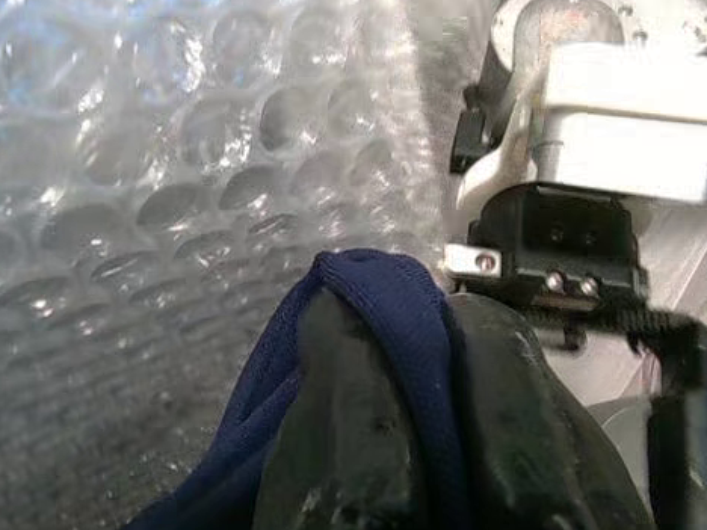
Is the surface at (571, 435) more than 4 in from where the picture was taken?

No

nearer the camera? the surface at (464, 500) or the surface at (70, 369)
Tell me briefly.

Closer: the surface at (464, 500)

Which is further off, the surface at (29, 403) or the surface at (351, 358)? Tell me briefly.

The surface at (29, 403), I'd say.

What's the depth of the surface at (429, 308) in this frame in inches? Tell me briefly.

3.0 in from the camera.

